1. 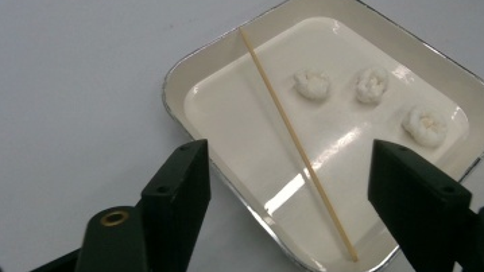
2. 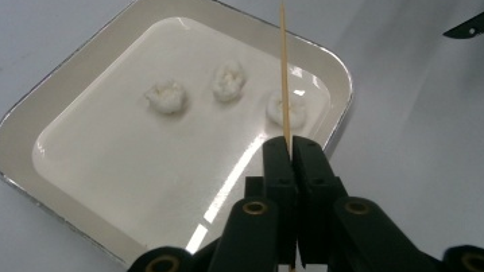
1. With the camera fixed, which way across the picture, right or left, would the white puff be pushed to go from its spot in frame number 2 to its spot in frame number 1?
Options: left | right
right
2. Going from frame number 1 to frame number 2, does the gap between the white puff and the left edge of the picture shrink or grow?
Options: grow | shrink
shrink
